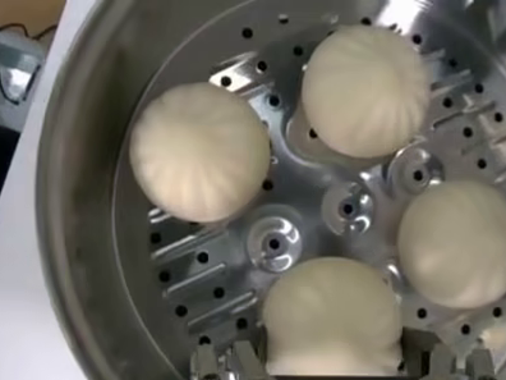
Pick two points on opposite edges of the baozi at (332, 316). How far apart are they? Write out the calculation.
Physical size ≈ 7.5 cm
Edges: (262, 316), (400, 316)
Apparent size = 400 − 262 = 138 px
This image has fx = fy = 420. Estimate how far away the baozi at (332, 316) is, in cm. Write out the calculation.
Depth = focal length × physical size / apparent size = 420 × 7.5 / 138 = 22.8 cm
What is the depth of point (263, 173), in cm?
23.8
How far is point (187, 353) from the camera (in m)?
0.251
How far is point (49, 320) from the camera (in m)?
0.382
